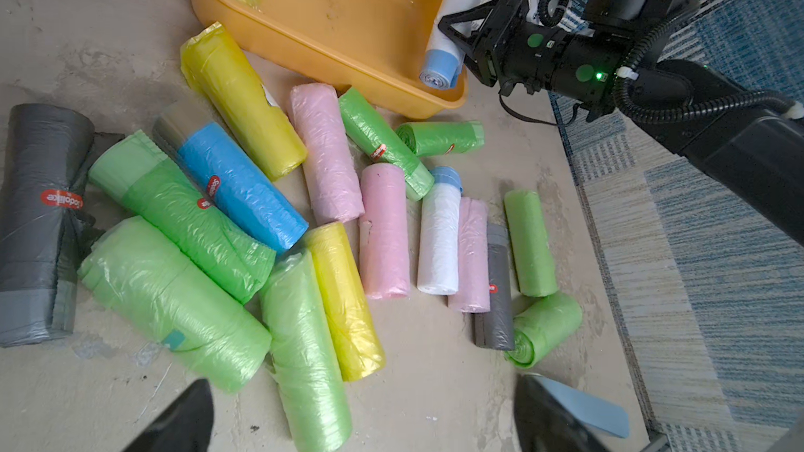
- Which direction, right or left, should a viewer glance to move from the green roll at (138, 273) over to the yellow roll at (349, 317) in this picture? Return JSON.
- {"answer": "right"}
- In a mirror-image copy of this picture, where would the green roll at (138, 273) be relative to the yellow roll at (349, 317): right or left? Return JSON.
- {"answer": "right"}
